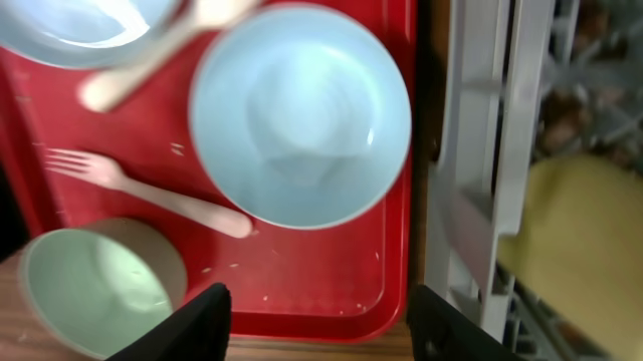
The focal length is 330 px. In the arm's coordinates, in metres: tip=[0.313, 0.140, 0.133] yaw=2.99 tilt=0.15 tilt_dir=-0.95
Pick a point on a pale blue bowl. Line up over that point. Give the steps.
Pale blue bowl: pixel (299, 115)
Where the gripper would land: (340, 170)
Offset right in the image ≈ -0.029 m
Offset up in the image ≈ 0.035 m
Image right, in the arm's axes = (cos(yaw), sin(yaw)) = (cos(2.99), sin(2.99)) = (-0.989, 0.151)
Image up, in the arm's axes = (-sin(yaw), cos(yaw)) = (-0.151, -0.989)
Move = offset right · image right + offset up · image up = -0.029 · (-0.989, 0.151) + 0.035 · (-0.151, -0.989) = (0.023, -0.039) m
Target = tip + move = (0.313, 0.140) + (0.023, -0.039) = (0.336, 0.101) m
Length of the move = √(0.023² + (-0.039)²) = 0.045 m
Already lined up (within 0.02 m)? 0.045 ≥ 0.02, so no
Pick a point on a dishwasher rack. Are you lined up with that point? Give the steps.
Dishwasher rack: pixel (482, 150)
Where the gripper would land: (340, 170)
Offset right in the image ≈ 0.070 m
Offset up in the image ≈ 0.028 m
Image right, in the arm's axes = (cos(yaw), sin(yaw)) = (cos(2.99), sin(2.99)) = (-0.989, 0.151)
Image up, in the arm's axes = (-sin(yaw), cos(yaw)) = (-0.151, -0.989)
Move = offset right · image right + offset up · image up = 0.070 · (-0.989, 0.151) + 0.028 · (-0.151, -0.989) = (-0.073, -0.017) m
Target = tip + move = (0.313, 0.140) + (-0.073, -0.017) = (0.240, 0.123) m
Length of the move = √((-0.073)² + (-0.017)²) = 0.075 m
Lined up (within 0.02 m)? 0.075 ≥ 0.02, so no
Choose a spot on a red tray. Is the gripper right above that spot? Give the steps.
Red tray: pixel (302, 286)
Where the gripper would land: (340, 170)
Offset right in the image ≈ -0.028 m
Offset up in the image ≈ -0.101 m
Image right, in the arm's axes = (cos(yaw), sin(yaw)) = (cos(2.99), sin(2.99)) = (-0.989, 0.151)
Image up, in the arm's axes = (-sin(yaw), cos(yaw)) = (-0.151, -0.989)
Move = offset right · image right + offset up · image up = -0.028 · (-0.989, 0.151) + (-0.101) · (-0.151, -0.989) = (0.043, 0.096) m
Target = tip + move = (0.313, 0.140) + (0.043, 0.096) = (0.356, 0.236) m
Length of the move = √(0.043² + 0.096²) = 0.105 m
Lined up (within 0.02 m)? 0.105 ≥ 0.02, so no
